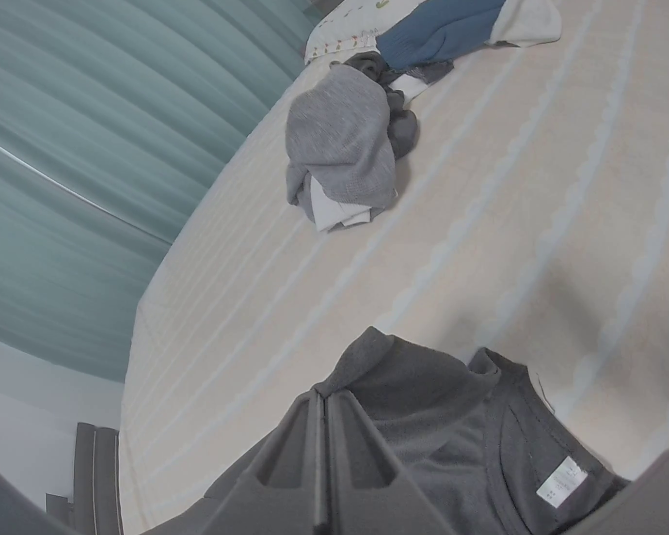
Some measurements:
<question>Say which is nearer to the lens: pixel x=258, y=145 or pixel x=290, y=331. Answer in a sentence.</question>
<answer>Between pixel x=258, y=145 and pixel x=290, y=331, the one more in the foreground is pixel x=290, y=331.</answer>
<question>how far between pixel x=384, y=316 and pixel x=258, y=145
Answer in a sentence.</question>
<answer>distance from pixel x=384, y=316 to pixel x=258, y=145 is roughly 83.9 cm</answer>
<question>Tell me by how much pixel x=384, y=316 is farther from the camera than pixel x=543, y=293. Answer in a sentence.</question>
<answer>The depth of pixel x=384, y=316 exceeds that of pixel x=543, y=293 by 8.1 cm.</answer>
<question>How far into the scene is pixel x=478, y=228, counting from the camera? Answer in a sentence.</question>
<answer>The depth of pixel x=478, y=228 is 21.4 cm.</answer>
<question>Which has the larger depth value, pixel x=340, y=188 or pixel x=139, y=296? Answer in a sentence.</question>
<answer>Measured from the camera, the farther of pixel x=340, y=188 and pixel x=139, y=296 is pixel x=139, y=296.</answer>
<question>For the log: distance between pixel x=139, y=296 and pixel x=478, y=228? Answer in a sentence.</question>
<answer>Pixel x=478, y=228 lies at a distance from pixel x=139, y=296 of about 199.6 cm.</answer>
